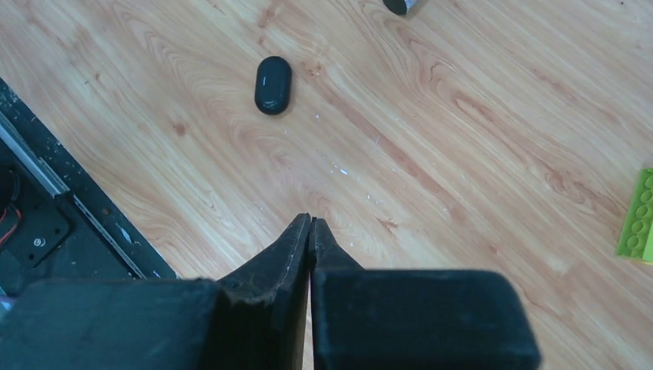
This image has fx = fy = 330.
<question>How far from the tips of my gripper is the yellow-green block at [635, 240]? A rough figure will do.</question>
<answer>~36 centimeters</answer>
